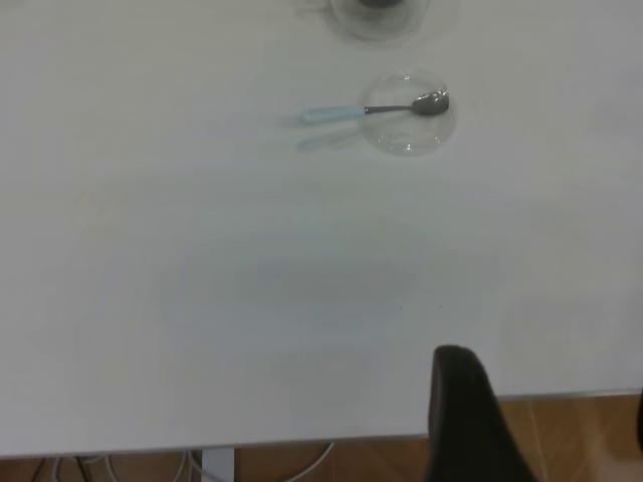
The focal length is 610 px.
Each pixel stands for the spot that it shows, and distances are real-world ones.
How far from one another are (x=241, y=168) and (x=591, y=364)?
0.323 m

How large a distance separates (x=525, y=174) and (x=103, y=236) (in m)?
0.361

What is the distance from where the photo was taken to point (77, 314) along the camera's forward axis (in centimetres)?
48.2

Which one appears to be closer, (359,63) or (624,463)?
(359,63)

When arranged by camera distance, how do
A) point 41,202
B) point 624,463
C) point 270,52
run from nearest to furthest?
point 41,202 → point 270,52 → point 624,463

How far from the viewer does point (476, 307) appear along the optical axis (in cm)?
48.4

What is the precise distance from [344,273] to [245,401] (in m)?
0.125

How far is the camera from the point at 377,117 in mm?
560

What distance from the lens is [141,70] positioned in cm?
58.3

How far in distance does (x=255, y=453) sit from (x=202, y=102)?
0.867 metres

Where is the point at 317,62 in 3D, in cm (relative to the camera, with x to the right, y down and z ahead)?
(-1.0, -17.7, 58.7)

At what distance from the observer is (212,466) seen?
1225 millimetres

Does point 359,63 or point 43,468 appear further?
point 43,468

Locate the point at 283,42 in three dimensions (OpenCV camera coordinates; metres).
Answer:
(-0.043, -0.199, 0.598)

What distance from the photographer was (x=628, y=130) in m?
0.553

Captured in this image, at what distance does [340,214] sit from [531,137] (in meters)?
0.188

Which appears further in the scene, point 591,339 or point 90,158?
point 90,158

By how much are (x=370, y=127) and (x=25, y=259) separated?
31.1 cm

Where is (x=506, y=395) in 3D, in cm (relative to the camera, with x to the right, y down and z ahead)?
(13.2, 10.9, 45.7)

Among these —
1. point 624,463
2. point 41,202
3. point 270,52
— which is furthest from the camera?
point 624,463

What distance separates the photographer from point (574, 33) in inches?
23.60

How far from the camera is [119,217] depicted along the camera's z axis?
51.8 centimetres

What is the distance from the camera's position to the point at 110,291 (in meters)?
0.490
